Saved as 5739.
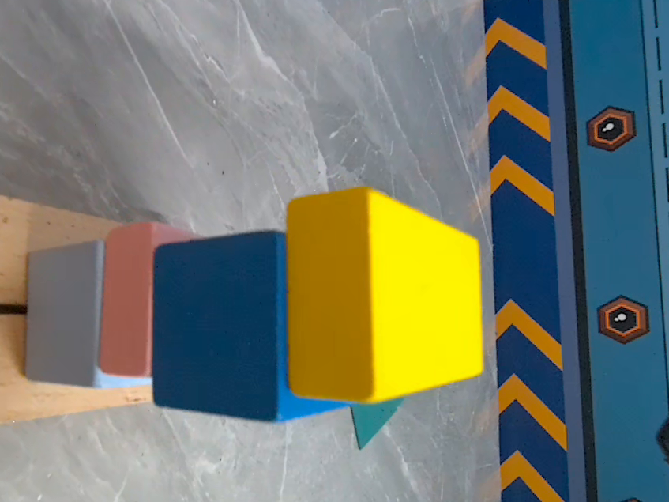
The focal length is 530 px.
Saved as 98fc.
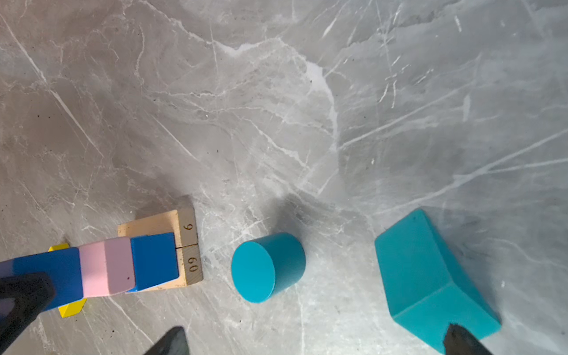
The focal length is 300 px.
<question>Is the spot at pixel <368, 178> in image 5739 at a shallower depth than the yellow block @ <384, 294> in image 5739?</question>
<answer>No.</answer>
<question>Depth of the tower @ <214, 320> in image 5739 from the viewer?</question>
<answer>9.0 cm.</answer>
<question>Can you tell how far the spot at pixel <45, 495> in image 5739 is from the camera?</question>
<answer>13.2 cm.</answer>
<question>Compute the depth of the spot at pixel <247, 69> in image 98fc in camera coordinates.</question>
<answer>20.2 cm.</answer>
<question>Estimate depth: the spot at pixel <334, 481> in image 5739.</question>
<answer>28.0 cm.</answer>
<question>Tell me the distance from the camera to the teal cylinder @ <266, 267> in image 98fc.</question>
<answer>15.2 cm.</answer>
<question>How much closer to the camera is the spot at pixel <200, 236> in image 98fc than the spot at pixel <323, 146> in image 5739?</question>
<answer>7.3 cm.</answer>
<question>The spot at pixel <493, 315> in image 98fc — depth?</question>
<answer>11.7 cm.</answer>
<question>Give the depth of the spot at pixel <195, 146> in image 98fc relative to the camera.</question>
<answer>22.9 cm.</answer>
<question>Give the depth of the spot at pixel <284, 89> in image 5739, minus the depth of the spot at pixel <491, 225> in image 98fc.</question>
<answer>14.6 cm.</answer>
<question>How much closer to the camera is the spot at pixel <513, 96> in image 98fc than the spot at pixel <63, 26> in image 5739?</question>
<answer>3.7 cm.</answer>
